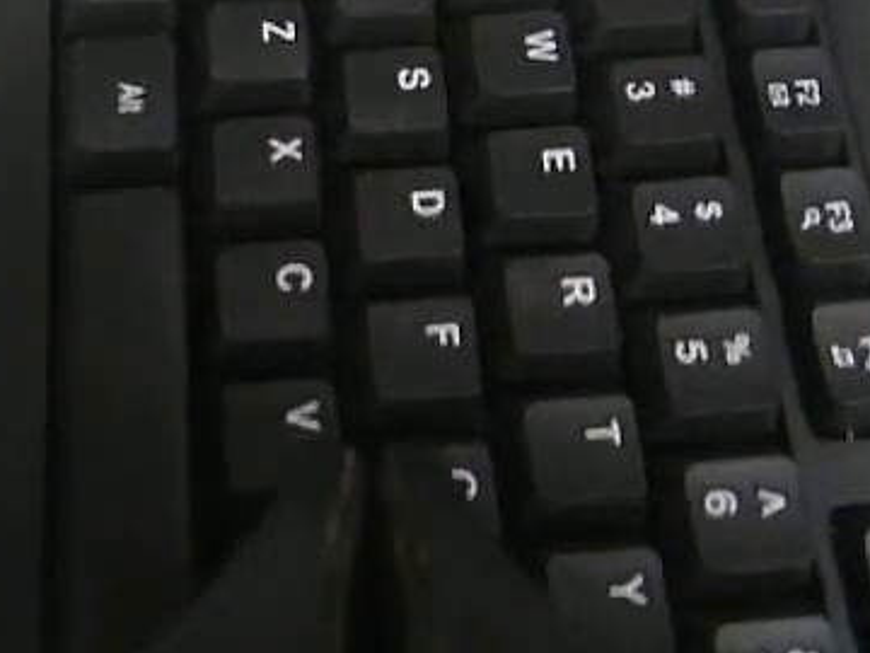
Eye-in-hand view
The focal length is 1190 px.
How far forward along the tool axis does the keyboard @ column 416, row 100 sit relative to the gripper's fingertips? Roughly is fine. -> Roughly 0.06 m.
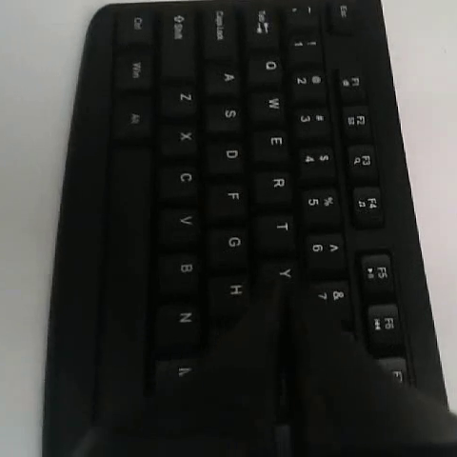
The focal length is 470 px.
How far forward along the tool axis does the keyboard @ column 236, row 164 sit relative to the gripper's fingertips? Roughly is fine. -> Roughly 0.09 m.
